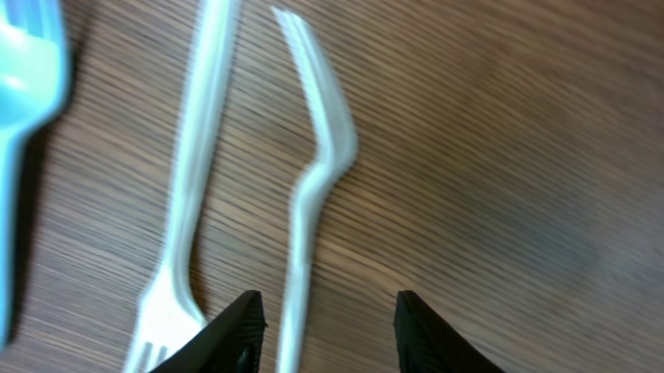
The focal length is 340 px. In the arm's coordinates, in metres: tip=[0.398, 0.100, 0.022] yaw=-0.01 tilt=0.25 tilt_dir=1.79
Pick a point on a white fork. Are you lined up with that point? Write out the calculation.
White fork: pixel (169, 320)
Where the gripper would land: (335, 258)
Offset right in the image ≈ -0.067 m
Offset up in the image ≈ -0.029 m
Image right, in the arm's axes = (cos(yaw), sin(yaw)) = (cos(-0.01), sin(-0.01)) = (1.000, -0.010)
Image up, in the arm's axes = (-sin(yaw), cos(yaw)) = (0.010, 1.000)
Move = offset right · image right + offset up · image up = -0.067 · (1.000, -0.010) + (-0.029) · (0.010, 1.000) = (-0.067, -0.028) m
Target = tip + move = (0.398, 0.100) + (-0.067, -0.028) = (0.331, 0.072) m
Distance to move = √((-0.067)² + (-0.028)²) = 0.073 m
Lined up (within 0.02 m)? 0.073 ≥ 0.02, so no
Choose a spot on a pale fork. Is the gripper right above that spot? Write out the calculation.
Pale fork: pixel (33, 35)
Where the gripper would land: (335, 258)
Offset right in the image ≈ -0.101 m
Offset up in the image ≈ 0.079 m
Image right, in the arm's axes = (cos(yaw), sin(yaw)) = (cos(-0.01), sin(-0.01)) = (1.000, -0.010)
Image up, in the arm's axes = (-sin(yaw), cos(yaw)) = (0.010, 1.000)
Move = offset right · image right + offset up · image up = -0.101 · (1.000, -0.010) + 0.079 · (0.010, 1.000) = (-0.100, 0.080) m
Target = tip + move = (0.398, 0.100) + (-0.100, 0.080) = (0.298, 0.180) m
Distance to move = √((-0.100)² + 0.080²) = 0.128 m
Lined up (within 0.02 m)? 0.128 ≥ 0.02, so no
